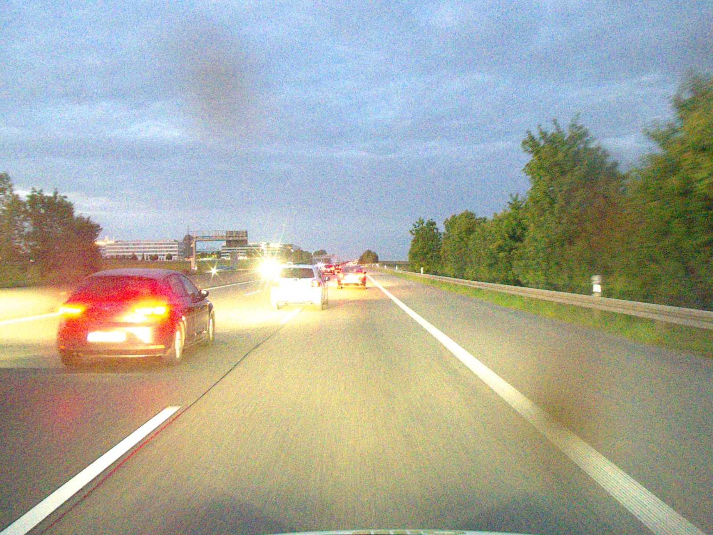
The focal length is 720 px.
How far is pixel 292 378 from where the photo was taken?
9.94 meters

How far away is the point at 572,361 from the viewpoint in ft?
38.2

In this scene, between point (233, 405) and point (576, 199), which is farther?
point (576, 199)

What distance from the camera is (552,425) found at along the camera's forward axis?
22.8 feet

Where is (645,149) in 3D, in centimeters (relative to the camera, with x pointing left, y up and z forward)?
(-884, 345, 2183)

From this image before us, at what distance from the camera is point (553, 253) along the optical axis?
32124mm

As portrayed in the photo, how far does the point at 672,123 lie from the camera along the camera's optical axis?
851 inches

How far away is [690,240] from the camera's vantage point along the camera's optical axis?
61.3ft

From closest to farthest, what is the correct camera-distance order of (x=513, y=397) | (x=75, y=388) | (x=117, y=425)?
1. (x=117, y=425)
2. (x=513, y=397)
3. (x=75, y=388)

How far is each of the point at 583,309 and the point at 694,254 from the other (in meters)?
3.52

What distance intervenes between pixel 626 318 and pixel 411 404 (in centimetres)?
1345

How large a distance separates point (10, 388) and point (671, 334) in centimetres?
1208

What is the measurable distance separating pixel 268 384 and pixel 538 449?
162 inches

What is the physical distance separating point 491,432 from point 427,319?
45.8 ft

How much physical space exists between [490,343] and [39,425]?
367 inches

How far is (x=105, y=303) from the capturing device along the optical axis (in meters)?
8.98

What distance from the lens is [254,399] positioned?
27.0 feet

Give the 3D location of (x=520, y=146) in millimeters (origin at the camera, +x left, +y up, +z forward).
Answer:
(-7846, 5556, 34328)

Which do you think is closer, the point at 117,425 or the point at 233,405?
the point at 117,425

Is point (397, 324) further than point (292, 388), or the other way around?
point (397, 324)

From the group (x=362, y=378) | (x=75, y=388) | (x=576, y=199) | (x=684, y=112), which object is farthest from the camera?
(x=576, y=199)

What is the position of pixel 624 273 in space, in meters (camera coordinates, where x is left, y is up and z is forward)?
(-8.19, -0.19, 21.87)

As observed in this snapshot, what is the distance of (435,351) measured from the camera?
13.1 m
